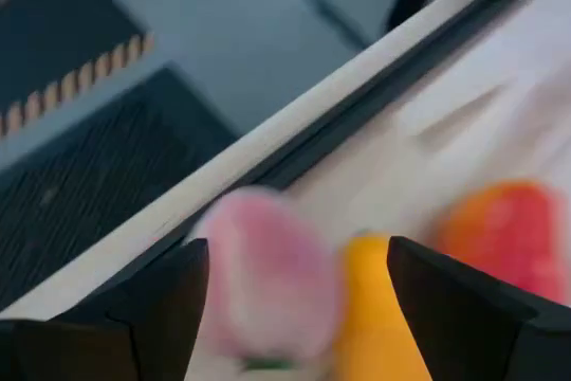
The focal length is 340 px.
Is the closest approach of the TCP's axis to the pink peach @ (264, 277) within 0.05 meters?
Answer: yes
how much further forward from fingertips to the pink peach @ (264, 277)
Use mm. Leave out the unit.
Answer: 15
